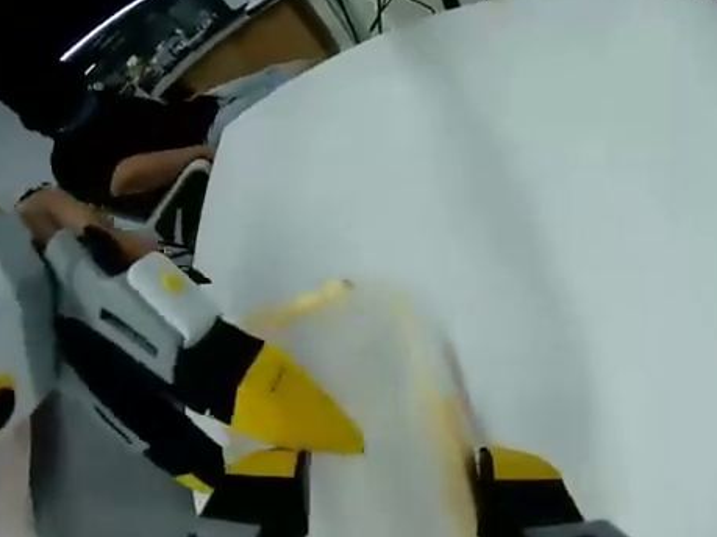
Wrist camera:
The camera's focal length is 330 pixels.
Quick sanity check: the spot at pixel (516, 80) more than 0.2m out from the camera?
Yep
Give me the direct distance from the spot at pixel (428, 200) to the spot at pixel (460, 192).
0.023m
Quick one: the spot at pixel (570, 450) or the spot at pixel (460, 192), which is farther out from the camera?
The spot at pixel (460, 192)
